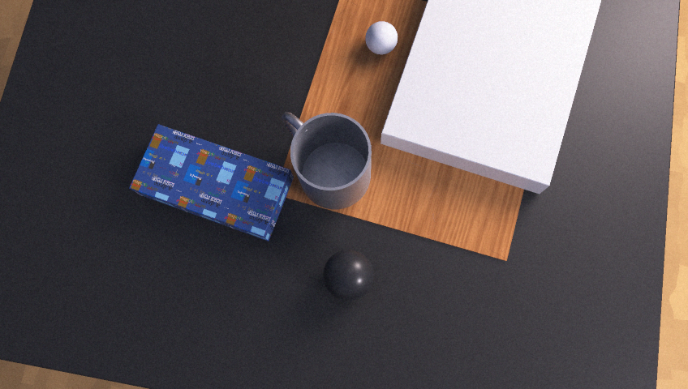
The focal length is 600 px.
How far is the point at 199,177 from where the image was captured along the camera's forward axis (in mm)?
691

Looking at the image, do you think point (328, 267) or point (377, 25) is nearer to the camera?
point (328, 267)

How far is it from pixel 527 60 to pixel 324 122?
0.835ft

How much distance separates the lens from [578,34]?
27.96 inches

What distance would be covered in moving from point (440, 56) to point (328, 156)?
17.9 centimetres

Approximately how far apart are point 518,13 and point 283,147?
32.5 cm

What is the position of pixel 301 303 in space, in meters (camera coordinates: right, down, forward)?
(-0.049, 0.126, 0.692)

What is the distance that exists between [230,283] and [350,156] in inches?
8.15

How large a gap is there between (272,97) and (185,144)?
125 mm

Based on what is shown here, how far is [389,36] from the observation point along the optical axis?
72.3 centimetres

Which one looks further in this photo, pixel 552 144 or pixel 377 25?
pixel 377 25

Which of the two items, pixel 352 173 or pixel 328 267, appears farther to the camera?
pixel 352 173

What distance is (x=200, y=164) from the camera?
0.695 meters

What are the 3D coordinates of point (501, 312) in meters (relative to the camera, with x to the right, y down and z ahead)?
(0.179, 0.134, 0.682)

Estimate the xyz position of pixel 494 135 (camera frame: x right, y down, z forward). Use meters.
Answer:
(0.172, -0.067, 0.685)

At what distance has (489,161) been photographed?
679 mm

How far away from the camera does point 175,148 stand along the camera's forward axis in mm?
700

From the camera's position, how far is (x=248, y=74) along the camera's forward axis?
760 millimetres

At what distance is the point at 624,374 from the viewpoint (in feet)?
2.172

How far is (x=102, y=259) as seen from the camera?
28.04 inches

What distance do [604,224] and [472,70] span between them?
23.6 centimetres
